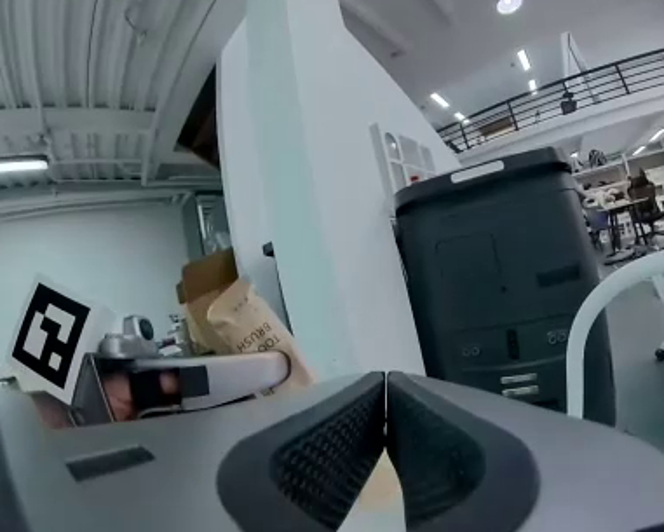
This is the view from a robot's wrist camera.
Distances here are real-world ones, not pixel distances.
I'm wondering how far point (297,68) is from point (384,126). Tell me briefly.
The distance of point (384,126) from point (297,68) is about 1.77 m.

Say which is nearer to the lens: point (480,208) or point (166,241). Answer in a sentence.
From the camera's viewpoint, the closer of point (480,208) and point (166,241) is point (480,208).

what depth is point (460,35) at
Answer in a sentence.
As far as I can tell, point (460,35) is 3.69 m from the camera.

